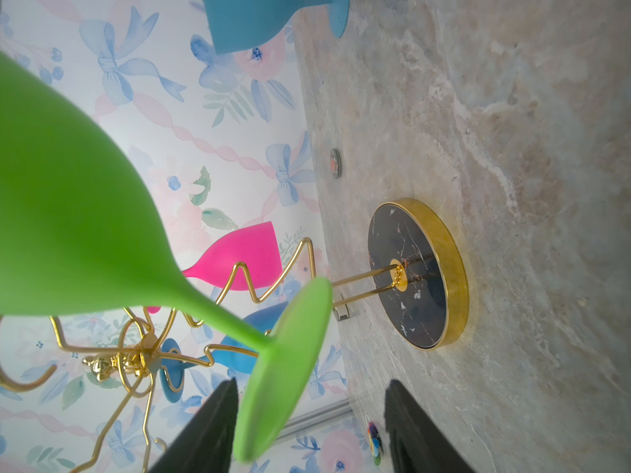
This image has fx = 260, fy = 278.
Question: Please compare the spot at column 153, row 183 and the spot at column 521, row 60 and say which is nearer to the camera. Format: JSON
Answer: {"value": "spot at column 521, row 60"}

Question: Please compare the spot at column 183, row 220 and the spot at column 410, row 131 and say which is nearer to the camera. Format: JSON
Answer: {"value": "spot at column 410, row 131"}

Question: Please compare the spot at column 372, row 256 and the spot at column 66, row 22 and say which is nearer to the camera. Format: JSON
Answer: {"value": "spot at column 372, row 256"}

Question: Distance of the spot at column 293, row 161 from the lens (centimeters)? Format: JSON
Answer: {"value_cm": 66.1}

Question: The spot at column 153, row 183 to the spot at column 410, row 131, how far (centimeters)? Format: JSON
Answer: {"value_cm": 57.8}

Question: How far apart, point to point, are the spot at column 372, row 256 and the spot at column 66, row 22 (centimeters)? Format: JSON
Answer: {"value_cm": 71.0}

